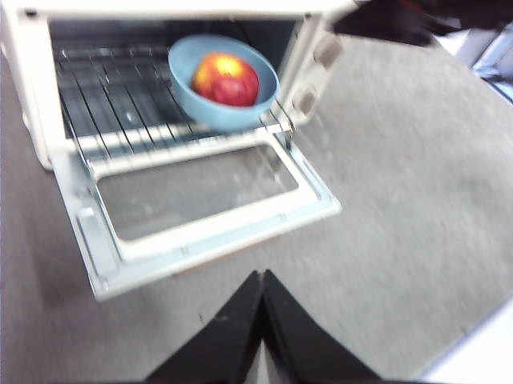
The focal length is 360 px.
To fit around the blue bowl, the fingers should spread twelve centimetres.
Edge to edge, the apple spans seven centimetres.
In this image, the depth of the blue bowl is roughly thirty-eight centimetres.
